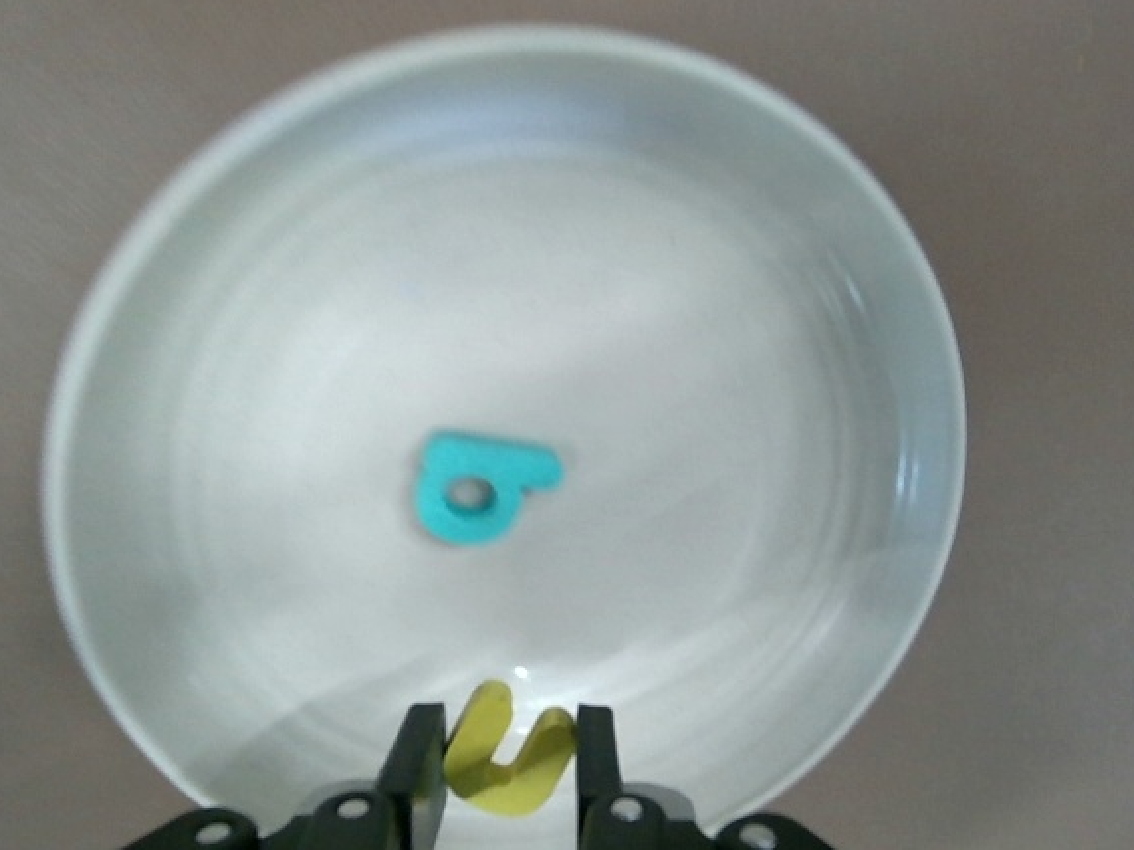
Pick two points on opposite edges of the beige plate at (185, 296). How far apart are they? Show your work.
Actual size ≈ 19.0 cm
Edges: (46, 426), (964, 430)
Size in pixels = √((964 − 46)² + (430 − 426)²) = 918 px
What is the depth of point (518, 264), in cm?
16.5
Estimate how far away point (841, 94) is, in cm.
17.1
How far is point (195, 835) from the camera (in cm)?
10.8
